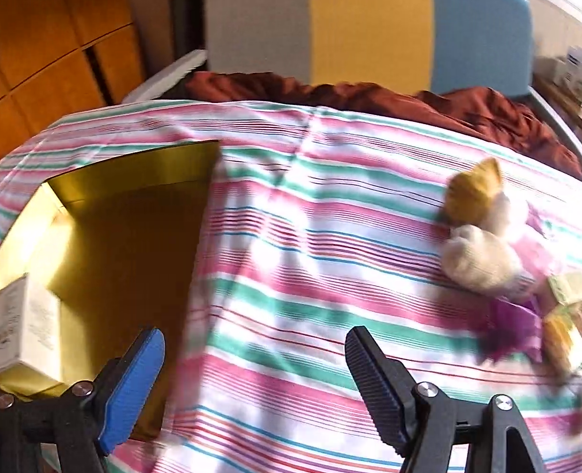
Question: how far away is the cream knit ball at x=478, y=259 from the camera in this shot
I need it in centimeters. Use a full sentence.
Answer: The cream knit ball at x=478, y=259 has a depth from the camera of 20.0 centimeters.

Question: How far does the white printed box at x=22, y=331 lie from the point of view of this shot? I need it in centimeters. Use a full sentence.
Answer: From the viewpoint of this photo, the white printed box at x=22, y=331 is 14.6 centimeters away.

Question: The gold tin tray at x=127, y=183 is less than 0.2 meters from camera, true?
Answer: nope

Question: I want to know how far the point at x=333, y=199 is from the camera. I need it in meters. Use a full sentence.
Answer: The estimated depth of the point at x=333, y=199 from the camera is 0.299 meters.

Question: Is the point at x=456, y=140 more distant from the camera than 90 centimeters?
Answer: nope

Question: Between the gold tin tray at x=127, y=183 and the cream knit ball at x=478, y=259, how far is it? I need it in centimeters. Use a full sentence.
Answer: A string stretched from the cream knit ball at x=478, y=259 to the gold tin tray at x=127, y=183 would measure 38.2 centimeters.

